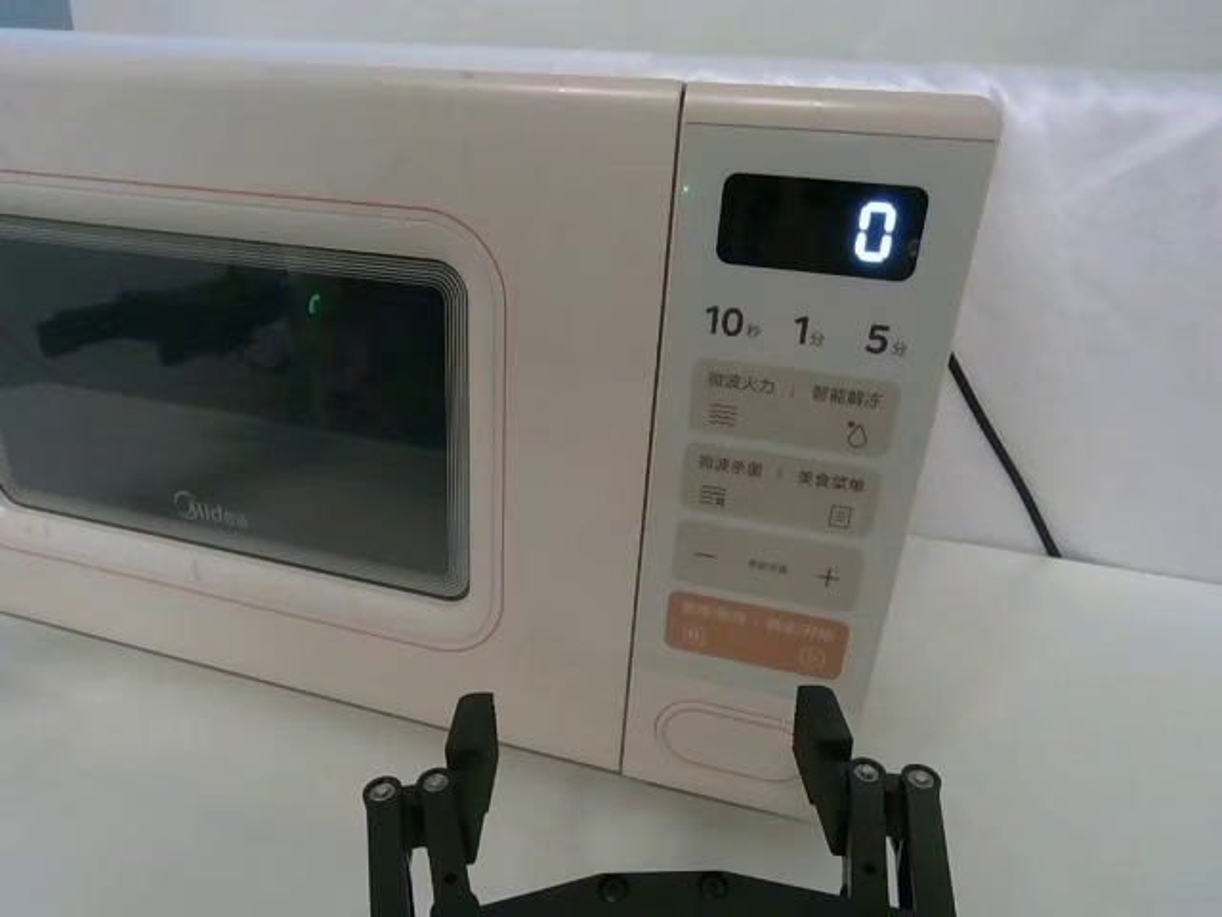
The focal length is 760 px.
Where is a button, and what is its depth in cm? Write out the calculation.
Location: (799, 572)
Edges: (674, 549), (858, 582)
Size in the image = sqrt((858 - 674)^2 + (582 - 549)^2) = 187 px
True size: about 5.8 cm
Depth = focal length * true size / size in the image = 760 * 5.8 / 187 = 23.6 cm
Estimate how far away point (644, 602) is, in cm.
25.5
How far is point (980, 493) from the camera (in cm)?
51.2
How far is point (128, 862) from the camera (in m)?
0.254
